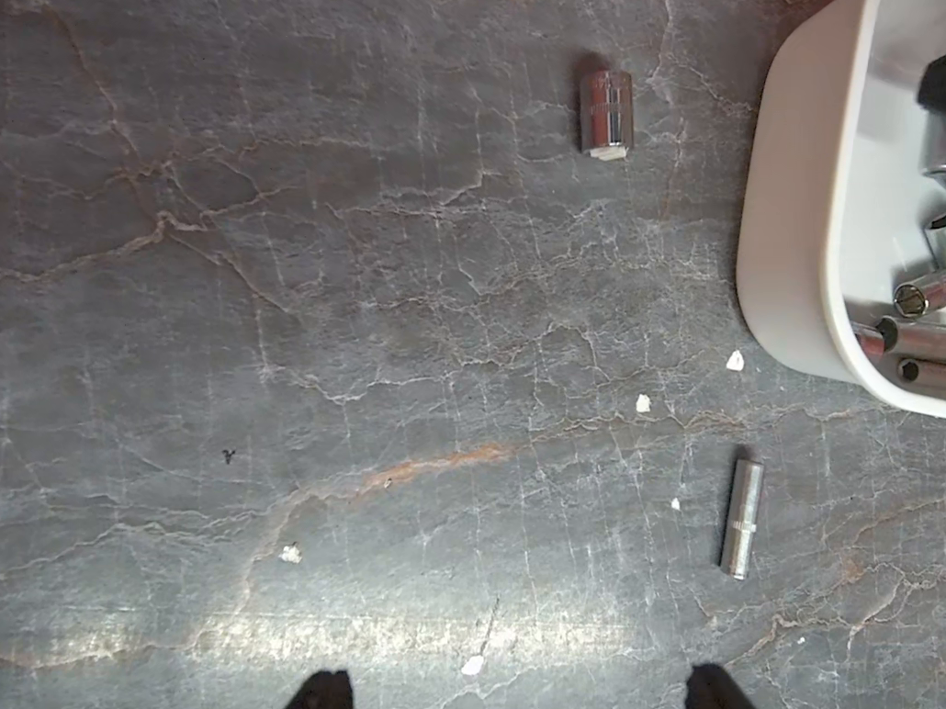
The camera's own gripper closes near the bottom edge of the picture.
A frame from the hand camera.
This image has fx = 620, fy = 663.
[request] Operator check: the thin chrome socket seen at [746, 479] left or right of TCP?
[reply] right
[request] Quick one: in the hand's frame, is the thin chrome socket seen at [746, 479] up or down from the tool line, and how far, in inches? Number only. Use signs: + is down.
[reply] 3.1
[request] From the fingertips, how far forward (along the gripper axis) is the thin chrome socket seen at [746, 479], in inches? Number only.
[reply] 5.9
